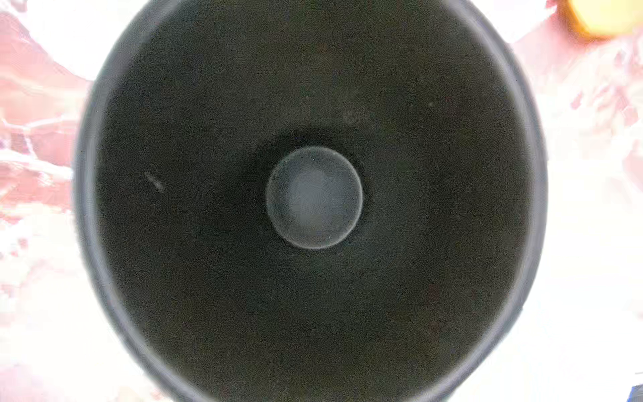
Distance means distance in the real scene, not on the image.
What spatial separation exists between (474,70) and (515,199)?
0.091 feet

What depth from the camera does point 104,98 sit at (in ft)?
0.144

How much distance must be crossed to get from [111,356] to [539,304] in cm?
45.3

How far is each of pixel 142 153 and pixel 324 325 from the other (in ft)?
0.247

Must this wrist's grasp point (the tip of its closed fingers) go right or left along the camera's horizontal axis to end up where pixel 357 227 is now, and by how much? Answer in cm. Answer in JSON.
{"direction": "right", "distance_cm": 2.3}

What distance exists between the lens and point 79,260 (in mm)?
210

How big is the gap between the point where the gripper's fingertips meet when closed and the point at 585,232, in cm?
34.6

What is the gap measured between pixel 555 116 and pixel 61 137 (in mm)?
494

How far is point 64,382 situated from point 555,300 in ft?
1.698

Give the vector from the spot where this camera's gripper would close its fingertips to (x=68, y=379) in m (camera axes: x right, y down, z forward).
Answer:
(-0.240, 0.108, 0.120)

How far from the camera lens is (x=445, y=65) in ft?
0.178

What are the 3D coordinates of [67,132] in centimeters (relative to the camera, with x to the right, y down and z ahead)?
(-22.8, -5.7, 20.3)

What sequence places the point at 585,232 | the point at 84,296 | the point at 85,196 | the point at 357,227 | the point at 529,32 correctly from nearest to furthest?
the point at 85,196 → the point at 357,227 → the point at 84,296 → the point at 529,32 → the point at 585,232

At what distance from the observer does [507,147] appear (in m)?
0.050

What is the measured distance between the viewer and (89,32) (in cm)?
19.5

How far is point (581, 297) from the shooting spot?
0.261 meters

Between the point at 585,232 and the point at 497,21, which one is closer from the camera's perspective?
the point at 497,21

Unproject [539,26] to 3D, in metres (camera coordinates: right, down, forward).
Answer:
(0.227, -0.168, 0.233)

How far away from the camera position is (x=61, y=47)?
0.194 meters

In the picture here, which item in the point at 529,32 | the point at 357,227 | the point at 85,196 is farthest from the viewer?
the point at 529,32

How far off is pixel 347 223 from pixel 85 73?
25.7 cm

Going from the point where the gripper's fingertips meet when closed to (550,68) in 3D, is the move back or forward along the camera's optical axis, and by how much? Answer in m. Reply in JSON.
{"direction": "forward", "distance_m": 0.148}

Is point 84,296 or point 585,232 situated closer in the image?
point 84,296

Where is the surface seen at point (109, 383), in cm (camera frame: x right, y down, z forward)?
(-20.4, 16.6, 21.8)

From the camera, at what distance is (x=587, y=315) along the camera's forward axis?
26.2 centimetres

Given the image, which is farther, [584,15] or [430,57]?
[584,15]

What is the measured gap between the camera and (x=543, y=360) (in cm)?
26.0
